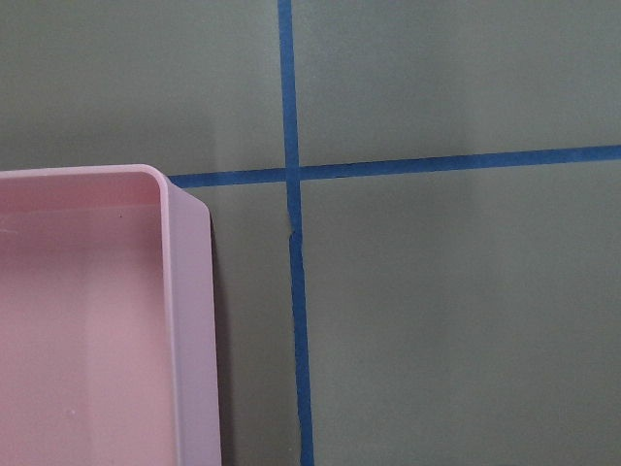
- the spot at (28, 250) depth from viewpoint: 13.7 inches
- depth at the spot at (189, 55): 13.5 inches
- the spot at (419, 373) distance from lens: 13.0 inches
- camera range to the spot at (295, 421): 13.2 inches
